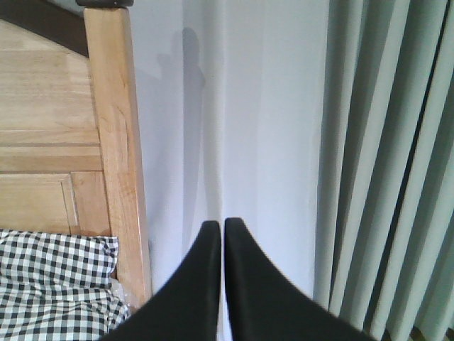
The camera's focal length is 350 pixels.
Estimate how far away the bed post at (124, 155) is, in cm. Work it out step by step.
Actual size ~ 7.3 cm
Edges: (102, 158), (141, 154)
Size in pixels = sqrt((141 - 102)**2 + (158 - 154)**2) = 39 px
Depth = focal length * actual size / size in pixels = 350 * 7.3 / 39 = 65.5 cm
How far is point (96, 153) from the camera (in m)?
0.671
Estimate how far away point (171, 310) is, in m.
0.068
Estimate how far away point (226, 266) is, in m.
0.102
